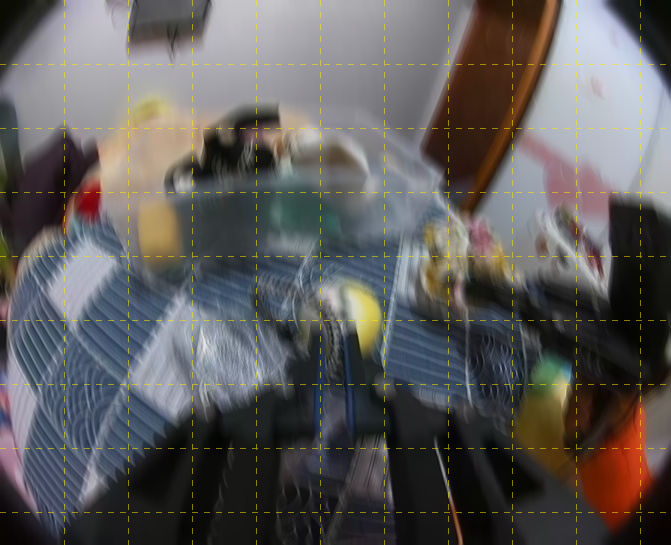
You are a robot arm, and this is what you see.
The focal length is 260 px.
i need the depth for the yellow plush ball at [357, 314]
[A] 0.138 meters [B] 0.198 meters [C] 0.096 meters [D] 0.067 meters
[A] 0.138 meters
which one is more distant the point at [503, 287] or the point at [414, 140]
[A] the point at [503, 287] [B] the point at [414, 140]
[B] the point at [414, 140]
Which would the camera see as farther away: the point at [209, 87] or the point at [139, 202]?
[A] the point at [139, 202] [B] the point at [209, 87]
[B] the point at [209, 87]
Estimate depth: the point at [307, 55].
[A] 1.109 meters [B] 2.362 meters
[A] 1.109 meters
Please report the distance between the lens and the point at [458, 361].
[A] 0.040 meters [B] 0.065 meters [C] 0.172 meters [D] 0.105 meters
[C] 0.172 meters
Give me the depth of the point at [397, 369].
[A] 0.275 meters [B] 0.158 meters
[B] 0.158 meters
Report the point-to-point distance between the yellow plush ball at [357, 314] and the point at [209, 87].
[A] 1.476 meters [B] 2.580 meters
[A] 1.476 meters
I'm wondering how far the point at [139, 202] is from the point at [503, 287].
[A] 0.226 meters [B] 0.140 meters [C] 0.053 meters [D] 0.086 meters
[A] 0.226 meters
